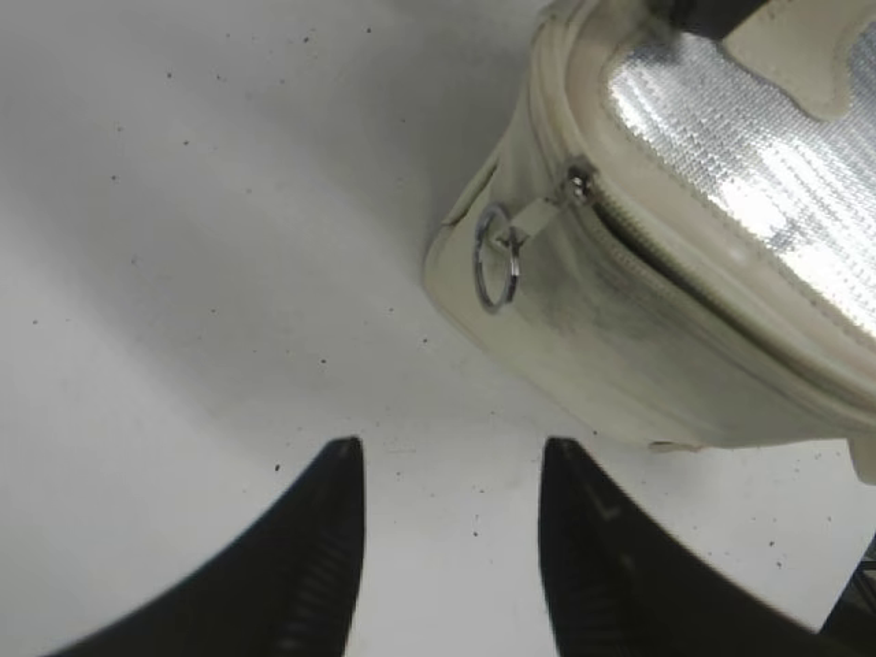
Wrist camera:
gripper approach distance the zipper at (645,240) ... 4.5 centimeters
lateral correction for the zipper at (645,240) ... right
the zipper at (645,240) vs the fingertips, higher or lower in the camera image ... higher
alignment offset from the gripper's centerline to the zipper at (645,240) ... 4.3 centimeters to the right; 3.6 centimeters up
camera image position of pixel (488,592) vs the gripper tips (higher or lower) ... lower
